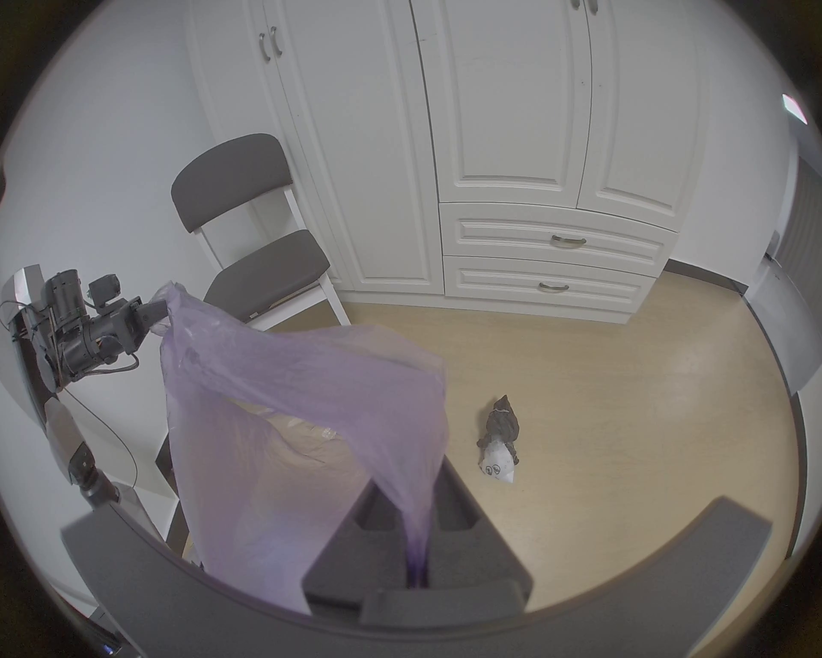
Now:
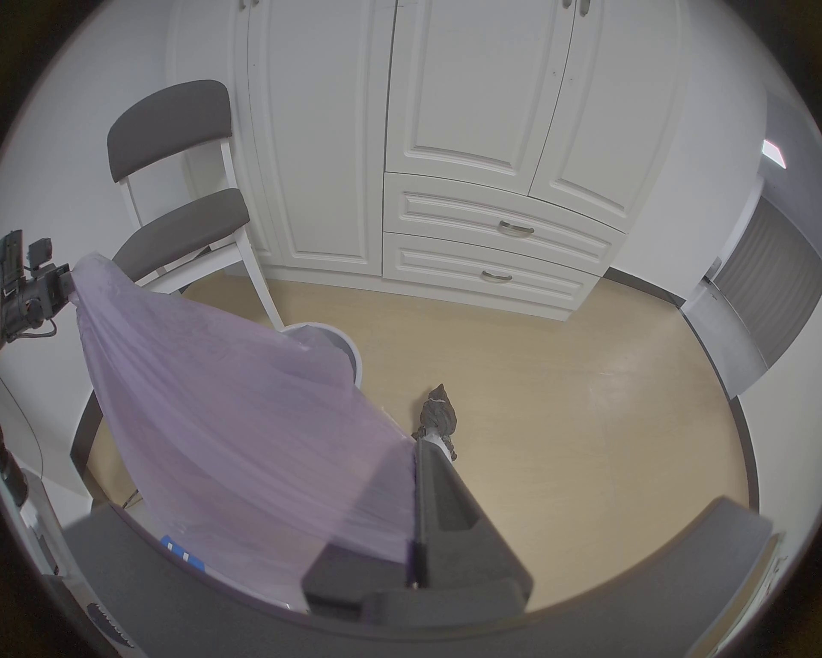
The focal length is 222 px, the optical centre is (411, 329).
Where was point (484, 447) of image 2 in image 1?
[544, 453]
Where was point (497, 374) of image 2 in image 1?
[558, 382]
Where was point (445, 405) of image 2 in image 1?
[508, 414]
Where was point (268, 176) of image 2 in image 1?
[332, 215]
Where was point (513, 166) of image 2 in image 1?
[558, 183]
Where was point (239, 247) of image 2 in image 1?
[323, 287]
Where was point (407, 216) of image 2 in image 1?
[464, 239]
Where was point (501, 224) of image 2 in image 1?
[553, 238]
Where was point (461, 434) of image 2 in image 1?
[523, 441]
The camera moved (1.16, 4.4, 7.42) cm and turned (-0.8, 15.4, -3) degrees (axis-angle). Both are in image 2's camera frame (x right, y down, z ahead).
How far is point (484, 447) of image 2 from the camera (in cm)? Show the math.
Match in image 1: (544, 453)
Lens distortion: too large to triangulate
Depth by eye ~ 51.6 cm
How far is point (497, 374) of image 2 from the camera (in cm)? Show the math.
Match in image 1: (558, 382)
Lens distortion: too large to triangulate
Depth by eye ~ 66.5 cm
